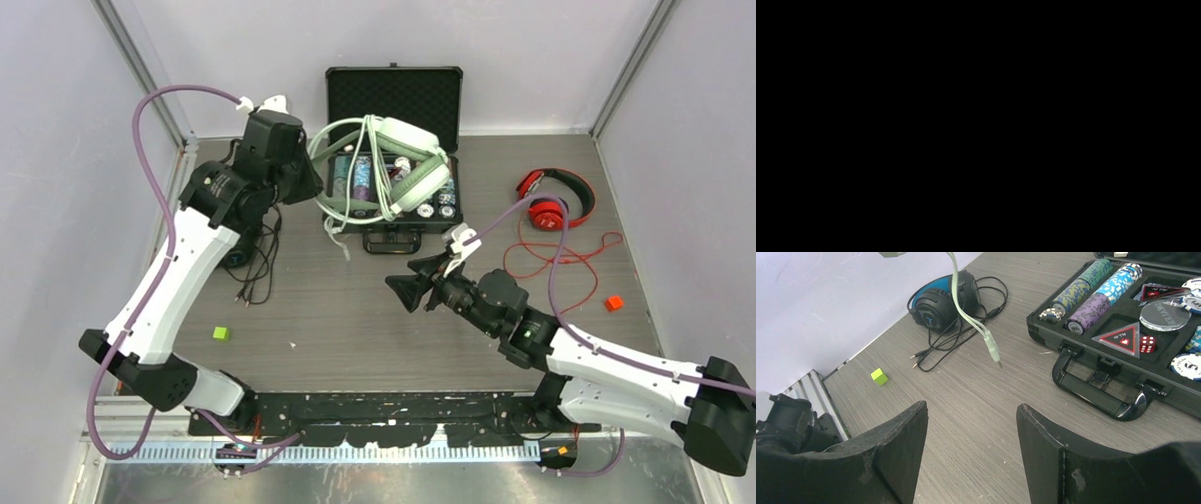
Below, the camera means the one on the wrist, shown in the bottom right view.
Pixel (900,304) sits 0.729 meters from the camera.
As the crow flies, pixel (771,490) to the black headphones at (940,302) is 0.483 meters.
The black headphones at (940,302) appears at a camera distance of 0.484 meters.
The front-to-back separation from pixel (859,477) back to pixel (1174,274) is 0.310 meters.
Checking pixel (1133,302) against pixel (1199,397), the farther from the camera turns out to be pixel (1133,302).
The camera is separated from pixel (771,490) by 0.040 meters.
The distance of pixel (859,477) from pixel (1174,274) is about 0.519 meters.
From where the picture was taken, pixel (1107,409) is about 0.313 meters away.
